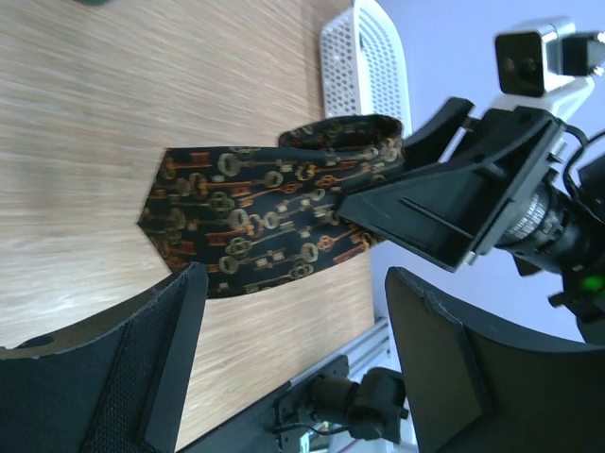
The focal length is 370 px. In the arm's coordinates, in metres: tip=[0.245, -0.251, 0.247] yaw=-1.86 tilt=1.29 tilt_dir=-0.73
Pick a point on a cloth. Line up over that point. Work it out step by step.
Cloth: pixel (249, 212)
Going straight down, the gripper lands at: (39, 283)
Error right in the image ≈ 0.011 m
Error up in the image ≈ 0.031 m
Image right, in the arm's axes = (cos(yaw), sin(yaw)) = (cos(-1.86), sin(-1.86)) = (-0.285, -0.958)
Image up, in the arm's axes = (-sin(yaw), cos(yaw)) = (0.958, -0.285)
Move = error right × image right + error up × image up = 0.011 × (-0.285, -0.958) + 0.031 × (0.958, -0.285) = (0.027, -0.019) m
Target = tip + move = (0.245, -0.251) + (0.027, -0.019) = (0.272, -0.270) m
Length of the move = √(0.027² + (-0.019)²) = 0.033 m
Already lined up (within 0.02 m)? 0.033 ≥ 0.02, so no
